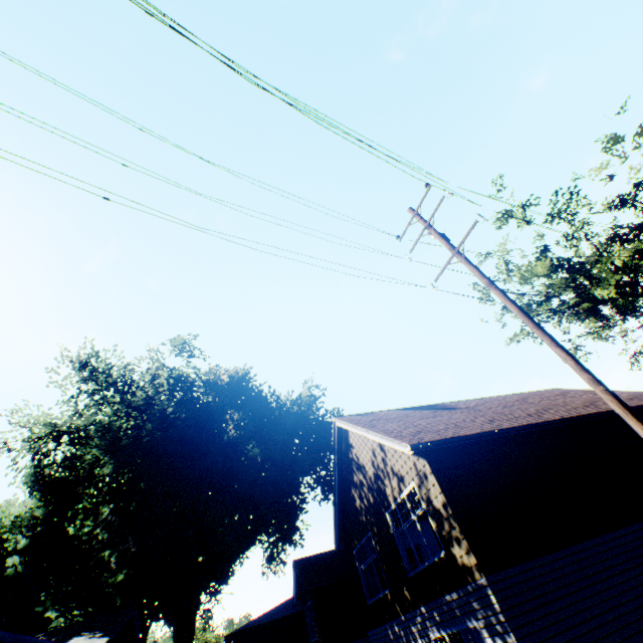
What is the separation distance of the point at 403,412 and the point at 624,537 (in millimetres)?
8568

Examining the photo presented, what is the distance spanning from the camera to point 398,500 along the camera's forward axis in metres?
11.6

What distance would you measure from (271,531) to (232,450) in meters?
14.7

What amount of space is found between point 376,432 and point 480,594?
17.1 feet

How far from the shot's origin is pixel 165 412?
31.0m

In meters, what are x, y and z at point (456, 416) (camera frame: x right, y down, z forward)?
(5.94, 4.17, 14.12)

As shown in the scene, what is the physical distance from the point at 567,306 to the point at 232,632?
47849mm

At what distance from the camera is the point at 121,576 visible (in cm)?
2164

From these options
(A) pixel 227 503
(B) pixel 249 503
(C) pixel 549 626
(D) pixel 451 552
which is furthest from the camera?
(B) pixel 249 503

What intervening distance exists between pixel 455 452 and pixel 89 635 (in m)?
17.9

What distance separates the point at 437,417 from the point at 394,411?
304 cm

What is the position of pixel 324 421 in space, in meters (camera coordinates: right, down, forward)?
(0.25, 9.80, 31.53)

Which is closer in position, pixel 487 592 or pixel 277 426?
pixel 487 592

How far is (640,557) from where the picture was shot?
905cm

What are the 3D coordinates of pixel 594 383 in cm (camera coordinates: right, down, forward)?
(505, 114, 595)

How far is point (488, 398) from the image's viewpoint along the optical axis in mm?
19203

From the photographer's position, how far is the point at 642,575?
869 cm

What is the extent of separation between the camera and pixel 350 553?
16.1 meters

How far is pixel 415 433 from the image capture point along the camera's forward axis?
11.4 metres

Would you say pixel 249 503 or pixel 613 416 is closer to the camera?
pixel 613 416

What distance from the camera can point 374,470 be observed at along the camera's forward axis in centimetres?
1336

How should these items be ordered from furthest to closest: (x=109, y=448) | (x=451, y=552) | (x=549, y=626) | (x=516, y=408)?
(x=109, y=448)
(x=516, y=408)
(x=451, y=552)
(x=549, y=626)

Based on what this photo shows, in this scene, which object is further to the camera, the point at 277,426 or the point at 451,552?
the point at 277,426
